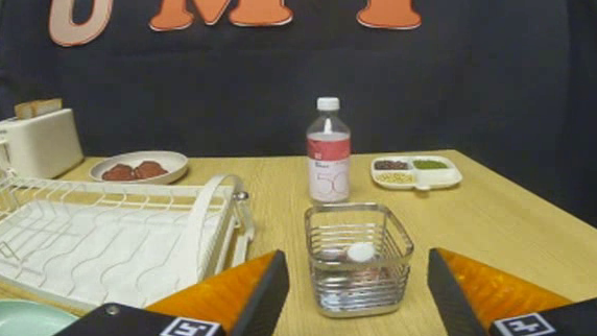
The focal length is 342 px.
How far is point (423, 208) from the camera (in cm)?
47.9
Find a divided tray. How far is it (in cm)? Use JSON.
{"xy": [416, 170], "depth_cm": 60.0}
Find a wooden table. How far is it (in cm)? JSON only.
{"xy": [558, 250], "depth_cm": 32.7}
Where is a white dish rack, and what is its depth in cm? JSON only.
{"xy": [83, 238], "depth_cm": 31.4}
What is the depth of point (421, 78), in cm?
76.9
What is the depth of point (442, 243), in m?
0.37
